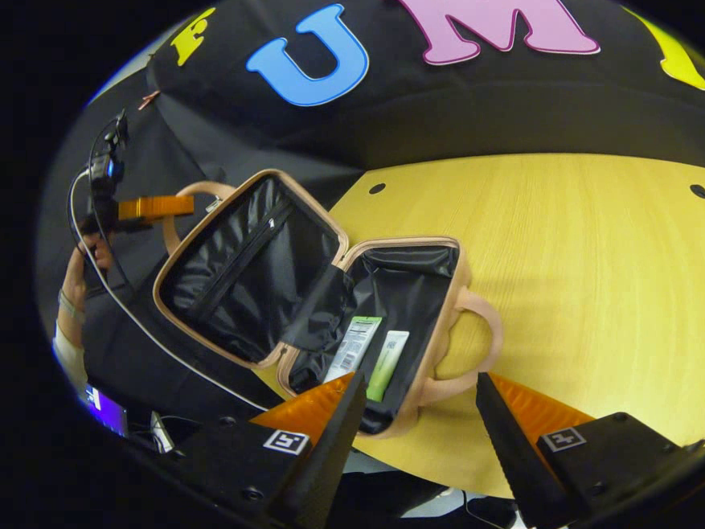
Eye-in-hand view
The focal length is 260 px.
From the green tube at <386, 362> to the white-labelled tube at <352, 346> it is 2.3 inches.
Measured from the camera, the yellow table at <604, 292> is 8.5 inches away.
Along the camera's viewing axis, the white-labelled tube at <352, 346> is 14.2 inches out.
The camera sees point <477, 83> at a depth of 14.2 inches.
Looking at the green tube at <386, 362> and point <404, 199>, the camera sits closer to the green tube at <386, 362>.
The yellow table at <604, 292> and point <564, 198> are 10.1 inches apart.
